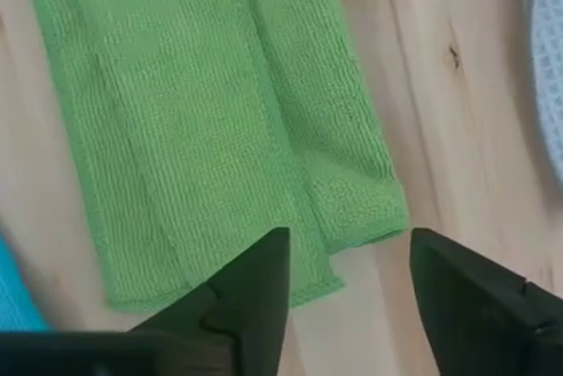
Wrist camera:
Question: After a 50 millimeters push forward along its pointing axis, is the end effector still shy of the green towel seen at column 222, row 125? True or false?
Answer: true

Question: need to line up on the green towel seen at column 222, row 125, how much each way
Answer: 47 millimeters left, 8 millimeters up

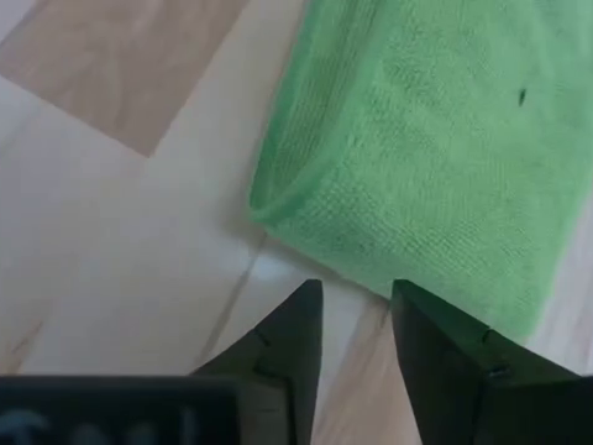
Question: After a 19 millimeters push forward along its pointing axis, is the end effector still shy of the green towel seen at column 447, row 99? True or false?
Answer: true

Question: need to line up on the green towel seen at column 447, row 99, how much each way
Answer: 34 millimeters right, 48 millimeters up

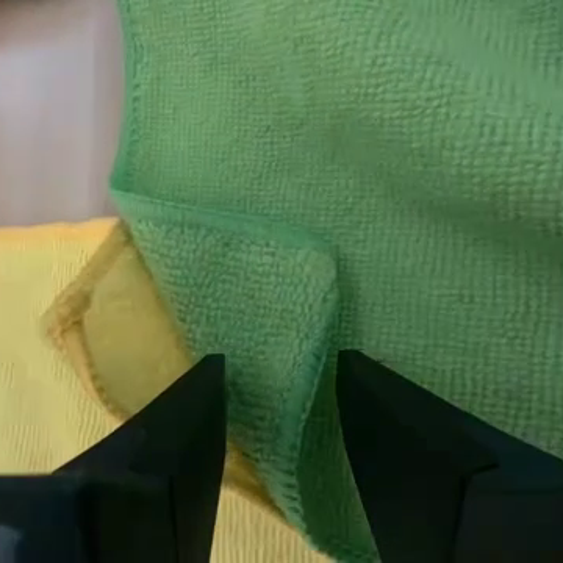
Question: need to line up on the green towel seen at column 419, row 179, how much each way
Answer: 26 millimeters right, 42 millimeters up

